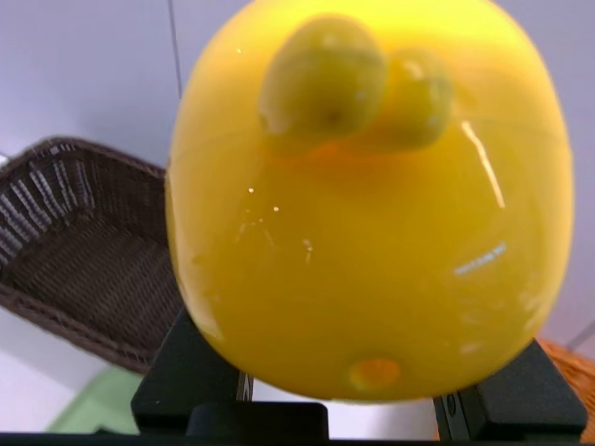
Which sits further from the lens, pixel [43, 405] or pixel [75, 197]? Format: JSON
Answer: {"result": "pixel [75, 197]"}
I want to know how far pixel [183, 53] is from pixel [75, 197]. Answer in cm. Format: JSON
Answer: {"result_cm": 25.2}
between pixel [70, 122] and pixel [183, 53] which is further from camera
Format: JSON
Answer: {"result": "pixel [70, 122]"}
What distance is pixel [93, 176] from the camera at? Answer in cm. Format: JSON
Answer: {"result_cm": 47.9}
What's the depth to pixel [15, 175]? Answer in cm. Format: JSON
Answer: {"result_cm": 42.8}
depth from camera for pixel [35, 186]
Answer in cm. Format: JSON
Answer: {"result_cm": 45.2}
What is the direct line distance between pixel [93, 176] and pixel [15, 175]? Answer in cm. Format: JSON
Answer: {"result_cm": 7.8}
